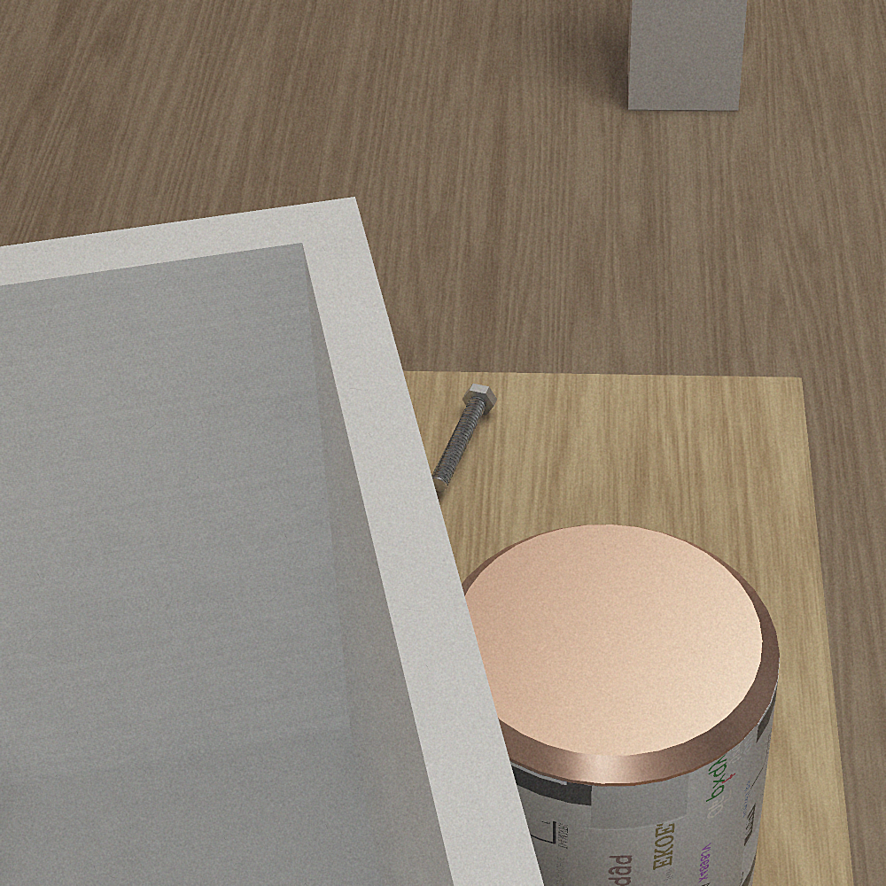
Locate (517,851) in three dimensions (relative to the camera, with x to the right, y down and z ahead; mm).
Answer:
(12, 65, 326)

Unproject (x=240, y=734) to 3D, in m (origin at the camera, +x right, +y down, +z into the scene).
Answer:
(-0.055, 0.079, 0.551)

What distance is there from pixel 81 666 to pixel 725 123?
4.940 feet

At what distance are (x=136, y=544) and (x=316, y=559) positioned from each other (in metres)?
0.046

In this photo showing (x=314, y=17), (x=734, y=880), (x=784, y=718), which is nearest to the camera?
(x=734, y=880)

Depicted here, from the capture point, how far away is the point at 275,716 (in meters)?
0.549

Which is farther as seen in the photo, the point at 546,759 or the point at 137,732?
the point at 137,732

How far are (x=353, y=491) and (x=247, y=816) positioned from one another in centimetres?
16.3

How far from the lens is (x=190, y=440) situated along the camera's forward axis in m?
0.477

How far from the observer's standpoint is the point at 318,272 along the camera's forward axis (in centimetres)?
43.6

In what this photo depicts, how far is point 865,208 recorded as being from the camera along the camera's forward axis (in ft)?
6.016

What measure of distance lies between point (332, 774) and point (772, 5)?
1.674 meters

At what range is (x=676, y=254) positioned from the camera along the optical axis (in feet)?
5.884

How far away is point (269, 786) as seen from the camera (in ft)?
1.786

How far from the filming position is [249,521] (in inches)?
19.61

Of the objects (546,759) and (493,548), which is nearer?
(546,759)

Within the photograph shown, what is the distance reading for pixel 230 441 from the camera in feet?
1.572

